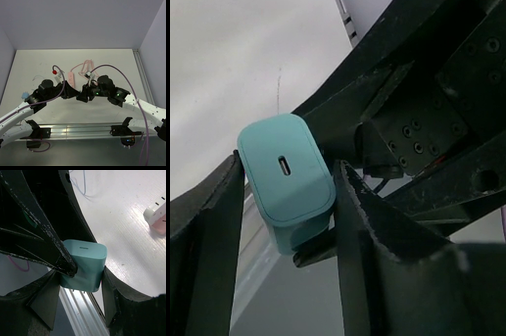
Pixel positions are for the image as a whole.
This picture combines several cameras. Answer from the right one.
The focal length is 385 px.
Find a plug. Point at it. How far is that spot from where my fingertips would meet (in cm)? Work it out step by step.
Where the fingertips would meet: pixel (291, 166), depth ≈ 14.9 cm
Plug: pixel (286, 182), depth ≈ 13.3 cm
Ahead = object depth - fingertip depth = 13.3 - 14.9 = -1.6 cm
Right of the fingertips ≈ -0.1 cm
Down from the fingertips ≈ 0.4 cm
Total distance = √(ahead² + right² + down²) = √((-1.6)² + (-0.1)² + 0.4²) = 1.7 cm
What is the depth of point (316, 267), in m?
0.52
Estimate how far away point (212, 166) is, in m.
0.40
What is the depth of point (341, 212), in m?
0.11
